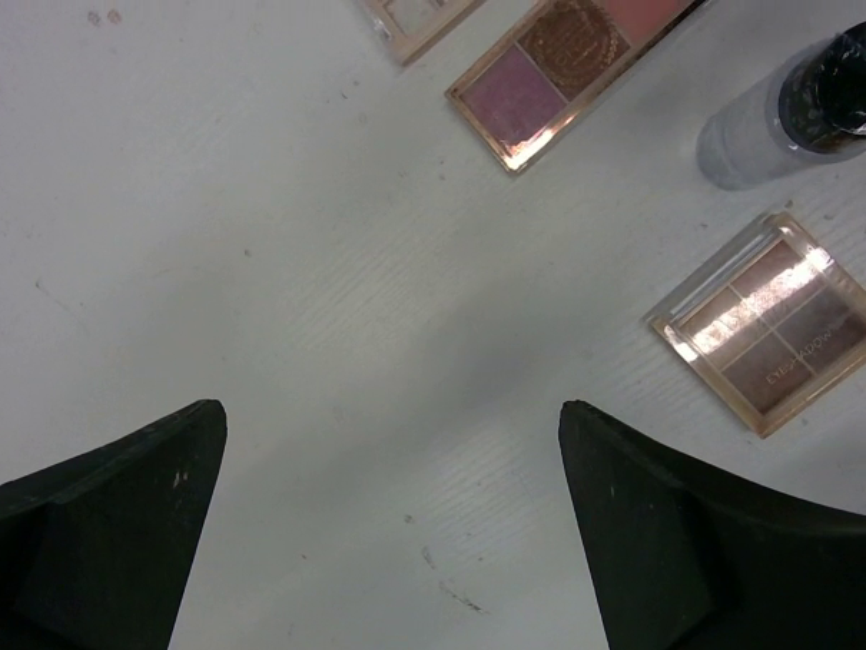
Input: Would the brown palette @ <766, 321> remain out ahead of the end effector after it moves 100 mm forward?
Output: No
Input: How far is the multicoloured palette @ <566, 53> from the end effector fingertips in millimetres?
Output: ~176 mm
Input: Give the lateral move that would center the gripper on the bottle. Report lengths in millimetres.
Output: Right by 114 mm
Input: Along the gripper's pointing direction, would the bottle lie beyond a 50 mm advance?
Output: Yes
